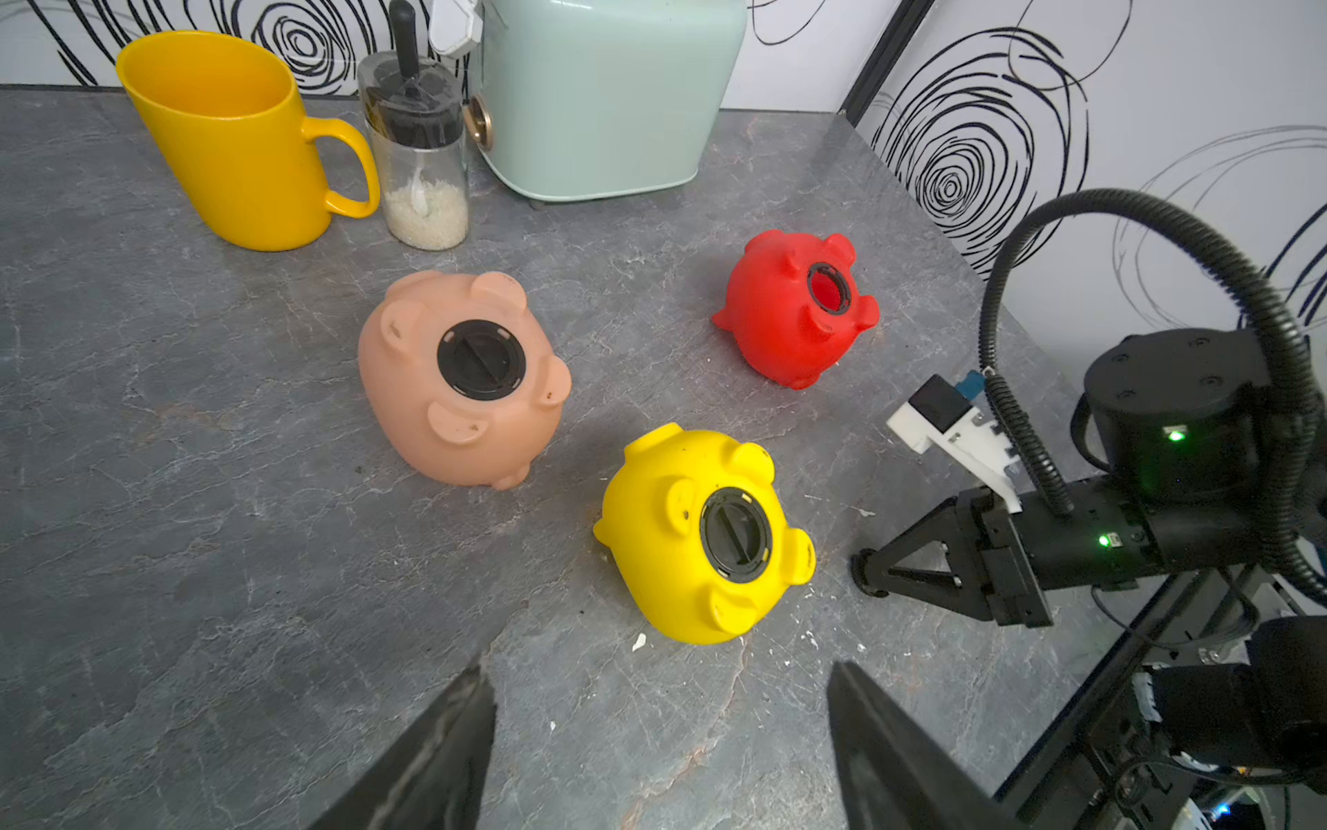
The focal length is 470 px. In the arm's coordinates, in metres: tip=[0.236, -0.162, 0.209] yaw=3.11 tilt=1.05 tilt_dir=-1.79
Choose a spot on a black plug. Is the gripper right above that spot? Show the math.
Black plug: at (480, 360)
Spot straight below the gripper: (549, 709)
Error right in the picture ≈ -0.064 m
Error up in the picture ≈ 0.147 m
Picture right, in the arm's axes = (cos(yaw), sin(yaw)) = (cos(3.11), sin(3.11)) = (-1.000, 0.032)
Picture up, in the arm's axes = (-sin(yaw), cos(yaw)) = (-0.032, -1.000)
Move = error right * picture right + error up * picture up = -0.064 * (-1.000, 0.032) + 0.147 * (-0.032, -1.000) = (0.059, -0.149) m
New position = tip + move = (0.236, -0.162) + (0.059, -0.149) = (0.295, -0.311) m
Length of the move = sqrt(0.059^2 + (-0.149)^2) = 0.160 m
Lined up (within 0.02 m)? 0.160 >= 0.02, so no
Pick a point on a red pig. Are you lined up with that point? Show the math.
Red pig: at (775, 323)
Spot straight below the gripper: (549, 709)
Error right in the picture ≈ 0.135 m
Error up in the picture ≈ 0.241 m
Picture right, in the arm's axes = (cos(yaw), sin(yaw)) = (cos(3.11), sin(3.11)) = (-1.000, 0.032)
Picture up, in the arm's axes = (-sin(yaw), cos(yaw)) = (-0.032, -1.000)
Move = error right * picture right + error up * picture up = 0.135 * (-1.000, 0.032) + 0.241 * (-0.032, -1.000) = (-0.143, -0.237) m
New position = tip + move = (0.236, -0.162) + (-0.143, -0.237) = (0.093, -0.399) m
Length of the move = sqrt((-0.143)^2 + (-0.237)^2) = 0.277 m
Lined up (within 0.02 m)? 0.277 >= 0.02, so no
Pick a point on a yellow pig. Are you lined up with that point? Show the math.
Yellow pig: at (646, 552)
Spot straight below the gripper: (549, 709)
Error right in the picture ≈ 0.032 m
Error up in the picture ≈ 0.063 m
Picture right, in the arm's axes = (cos(yaw), sin(yaw)) = (cos(3.11), sin(3.11)) = (-1.000, 0.032)
Picture up, in the arm's axes = (-sin(yaw), cos(yaw)) = (-0.032, -1.000)
Move = error right * picture right + error up * picture up = 0.032 * (-1.000, 0.032) + 0.063 * (-0.032, -1.000) = (-0.034, -0.062) m
New position = tip + move = (0.236, -0.162) + (-0.034, -0.062) = (0.202, -0.224) m
Length of the move = sqrt((-0.034)^2 + (-0.062)^2) = 0.071 m
Lined up (within 0.02 m)? 0.071 >= 0.02, so no
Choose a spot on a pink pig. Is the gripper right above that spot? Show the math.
Pink pig: at (409, 410)
Spot straight below the gripper: (549, 709)
Error right in the picture ≈ -0.092 m
Error up in the picture ≈ 0.118 m
Picture right, in the arm's axes = (cos(yaw), sin(yaw)) = (cos(3.11), sin(3.11)) = (-1.000, 0.032)
Picture up, in the arm's axes = (-sin(yaw), cos(yaw)) = (-0.032, -1.000)
Move = error right * picture right + error up * picture up = -0.092 * (-1.000, 0.032) + 0.118 * (-0.032, -1.000) = (0.088, -0.121) m
New position = tip + move = (0.236, -0.162) + (0.088, -0.121) = (0.324, -0.283) m
Length of the move = sqrt(0.088^2 + (-0.121)^2) = 0.150 m
Lined up (within 0.02 m)? 0.150 >= 0.02, so no
